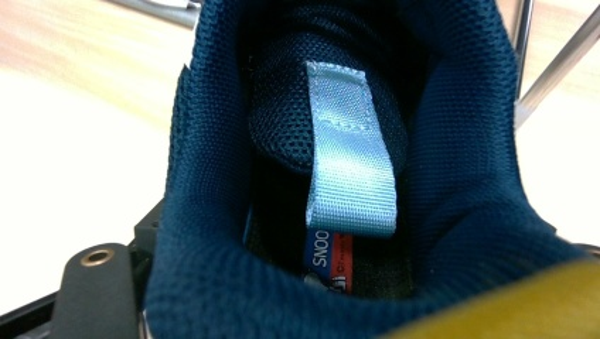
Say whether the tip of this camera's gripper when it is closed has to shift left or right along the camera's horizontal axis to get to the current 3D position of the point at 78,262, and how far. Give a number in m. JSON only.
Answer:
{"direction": "left", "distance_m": 0.060}

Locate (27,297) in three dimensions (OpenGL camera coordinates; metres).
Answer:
(-0.137, -0.065, -0.154)

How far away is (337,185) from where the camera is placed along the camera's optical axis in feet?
0.222

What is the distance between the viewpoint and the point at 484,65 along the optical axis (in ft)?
0.206

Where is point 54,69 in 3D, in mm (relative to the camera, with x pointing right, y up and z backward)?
(-193, 78, -241)

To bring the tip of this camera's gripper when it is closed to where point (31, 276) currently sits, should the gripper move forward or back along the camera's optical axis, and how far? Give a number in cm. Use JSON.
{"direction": "forward", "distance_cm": 4.7}

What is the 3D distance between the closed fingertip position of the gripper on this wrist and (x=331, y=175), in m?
0.045

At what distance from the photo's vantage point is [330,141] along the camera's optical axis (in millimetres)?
71

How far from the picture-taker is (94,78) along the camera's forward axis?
236 millimetres

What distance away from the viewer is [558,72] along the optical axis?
16.4 cm

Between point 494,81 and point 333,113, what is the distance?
35mm

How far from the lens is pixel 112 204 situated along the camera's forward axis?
0.181 m

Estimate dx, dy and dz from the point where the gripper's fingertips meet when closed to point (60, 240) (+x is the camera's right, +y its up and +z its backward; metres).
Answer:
(-0.142, -0.033, -0.057)

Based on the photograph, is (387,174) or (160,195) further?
(160,195)

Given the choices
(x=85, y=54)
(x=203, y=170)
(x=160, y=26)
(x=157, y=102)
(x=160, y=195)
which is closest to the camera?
(x=203, y=170)

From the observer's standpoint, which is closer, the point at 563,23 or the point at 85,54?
the point at 85,54

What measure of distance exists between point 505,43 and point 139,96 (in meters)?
0.231

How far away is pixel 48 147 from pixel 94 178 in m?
0.045

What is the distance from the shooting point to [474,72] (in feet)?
0.209

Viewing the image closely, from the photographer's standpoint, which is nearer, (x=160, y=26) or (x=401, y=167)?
(x=401, y=167)

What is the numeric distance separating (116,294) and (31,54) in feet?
0.943

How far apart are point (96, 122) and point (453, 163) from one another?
9.09 inches

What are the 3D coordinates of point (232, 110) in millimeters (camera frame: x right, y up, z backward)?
(-15, 13, -69)

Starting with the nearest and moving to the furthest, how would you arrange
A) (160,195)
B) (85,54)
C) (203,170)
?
(203,170)
(160,195)
(85,54)

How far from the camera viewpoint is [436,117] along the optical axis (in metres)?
0.069

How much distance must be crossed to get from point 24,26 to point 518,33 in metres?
0.430

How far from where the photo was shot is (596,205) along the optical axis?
0.607 ft
